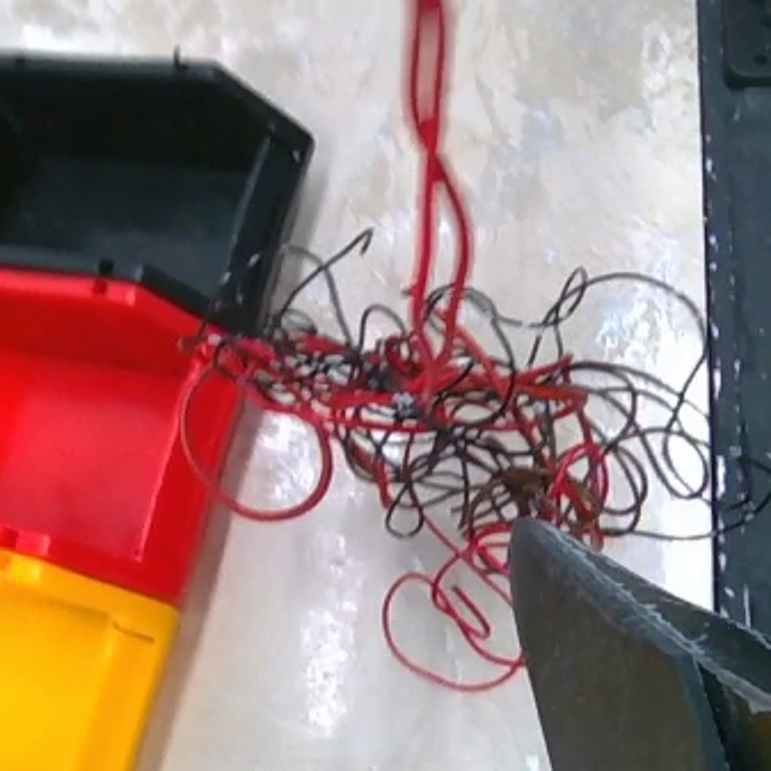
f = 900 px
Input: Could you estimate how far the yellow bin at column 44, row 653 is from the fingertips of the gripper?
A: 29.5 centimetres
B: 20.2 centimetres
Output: A
